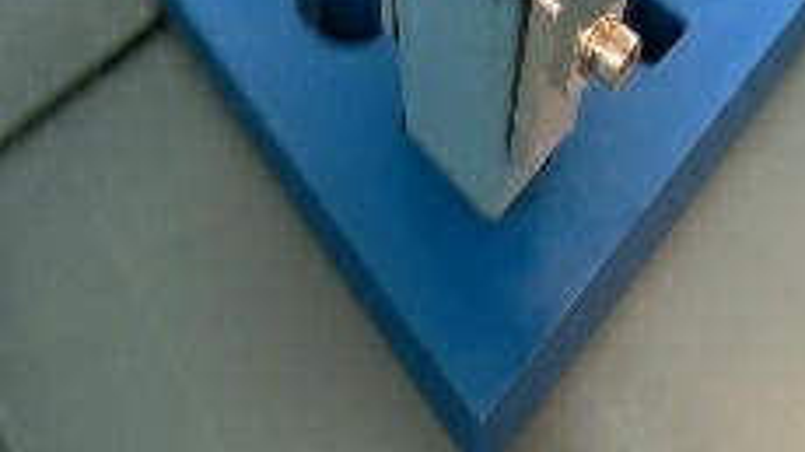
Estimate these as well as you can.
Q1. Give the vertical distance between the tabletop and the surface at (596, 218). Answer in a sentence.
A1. It's 4.7 cm up.

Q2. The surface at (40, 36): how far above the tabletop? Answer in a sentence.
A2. It's 2.2 cm up.

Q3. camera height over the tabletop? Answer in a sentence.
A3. The camera is at 18.6 cm.

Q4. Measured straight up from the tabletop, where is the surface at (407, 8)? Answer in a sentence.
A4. Its height is 8.7 cm.

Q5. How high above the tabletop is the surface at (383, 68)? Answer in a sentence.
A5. Its height is 4.9 cm.

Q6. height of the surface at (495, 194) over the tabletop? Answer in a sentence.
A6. It's 5.7 cm up.

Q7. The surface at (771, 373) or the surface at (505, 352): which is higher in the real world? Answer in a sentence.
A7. The surface at (505, 352) is higher.

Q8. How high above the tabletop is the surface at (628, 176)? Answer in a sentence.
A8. Its height is 4.7 cm.

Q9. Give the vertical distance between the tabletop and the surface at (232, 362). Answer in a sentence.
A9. It's 0.0 cm up.

